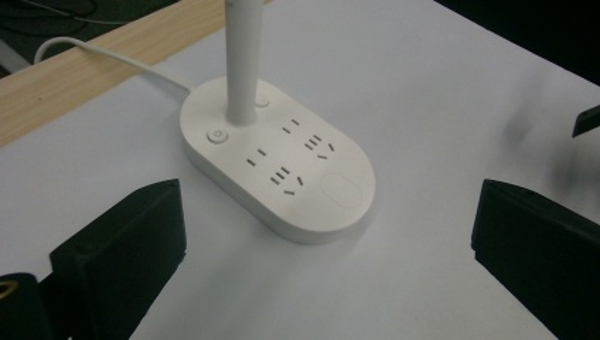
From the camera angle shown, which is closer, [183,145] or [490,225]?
[490,225]

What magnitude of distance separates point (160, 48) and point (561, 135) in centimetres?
49.1

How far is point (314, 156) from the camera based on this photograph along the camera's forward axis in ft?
0.82

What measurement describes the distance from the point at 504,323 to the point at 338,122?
0.22 meters

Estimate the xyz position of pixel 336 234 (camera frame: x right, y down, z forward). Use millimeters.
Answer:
(27, 49, 234)

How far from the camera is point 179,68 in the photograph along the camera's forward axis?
31.9cm

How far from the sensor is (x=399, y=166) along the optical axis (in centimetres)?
30.3

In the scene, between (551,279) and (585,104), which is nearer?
(551,279)

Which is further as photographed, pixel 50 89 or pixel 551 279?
pixel 50 89

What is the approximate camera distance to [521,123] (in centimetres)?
36.7

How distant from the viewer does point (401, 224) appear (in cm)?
27.1

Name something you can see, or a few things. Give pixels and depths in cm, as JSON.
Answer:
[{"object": "round button", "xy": [217, 133], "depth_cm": 24.4}]

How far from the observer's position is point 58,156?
247 millimetres

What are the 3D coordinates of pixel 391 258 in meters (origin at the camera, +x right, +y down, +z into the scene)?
(0.075, 0.073, 0.253)

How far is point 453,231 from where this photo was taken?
27.6 cm

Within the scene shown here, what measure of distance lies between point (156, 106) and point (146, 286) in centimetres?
25.4

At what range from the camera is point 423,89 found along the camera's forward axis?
1.205 feet

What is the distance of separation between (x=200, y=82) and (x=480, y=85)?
0.34 meters
